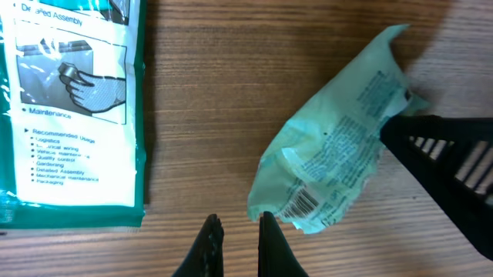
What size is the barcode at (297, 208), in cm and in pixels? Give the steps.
Real size: about 1.8 cm
Edges: (289, 217), (310, 196)
Apparent size = sqrt((310 - 289)^2 + (217 - 196)^2) = 30 px
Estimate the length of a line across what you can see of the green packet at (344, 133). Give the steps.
Real size: about 5.5 cm
Edges: (305, 104), (378, 158)
Apparent size = sqrt((378 - 305)^2 + (158 - 104)^2) = 91 px
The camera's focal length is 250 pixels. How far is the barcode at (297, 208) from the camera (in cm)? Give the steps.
Depth = focal length * real size / apparent size = 250 * 1.8 / 30 = 15.0 cm
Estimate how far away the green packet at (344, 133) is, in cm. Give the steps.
Depth = focal length * real size / apparent size = 250 * 5.5 / 91 = 15.1 cm
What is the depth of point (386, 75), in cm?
12.6
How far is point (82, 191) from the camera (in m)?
0.147
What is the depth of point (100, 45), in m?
0.115
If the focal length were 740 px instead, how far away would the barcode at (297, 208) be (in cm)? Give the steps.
Depth = focal length * real size / apparent size = 740 * 1.8 / 30 = 44.4 cm
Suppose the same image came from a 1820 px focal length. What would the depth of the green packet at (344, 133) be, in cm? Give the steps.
Depth = focal length * real size / apparent size = 1820 * 5.5 / 91 = 110.0 cm
